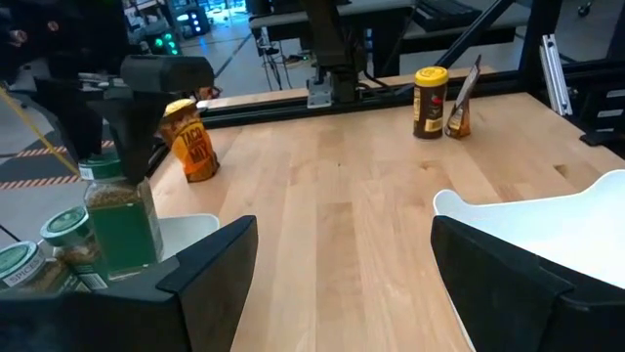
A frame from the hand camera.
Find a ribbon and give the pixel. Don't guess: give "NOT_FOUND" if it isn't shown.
NOT_FOUND
Does point (271, 202) lie beyond 10 inches of the camera? Reply YES or NO.
YES
